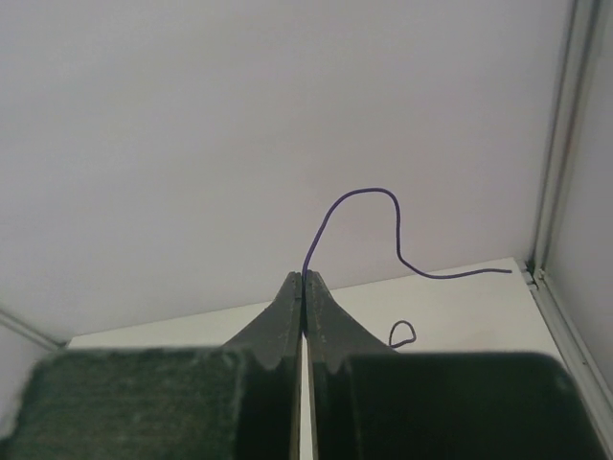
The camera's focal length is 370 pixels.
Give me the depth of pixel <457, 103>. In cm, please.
Its depth is about 51.3 cm.
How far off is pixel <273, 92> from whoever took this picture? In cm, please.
Approximately 50.3 cm.
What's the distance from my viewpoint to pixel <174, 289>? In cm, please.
Pixel <174, 289> sits about 83.0 cm away.
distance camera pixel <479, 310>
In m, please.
Its depth is about 0.689 m.
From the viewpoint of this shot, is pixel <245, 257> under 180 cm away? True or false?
true
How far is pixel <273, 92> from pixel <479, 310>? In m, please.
It comes to 0.527 m.
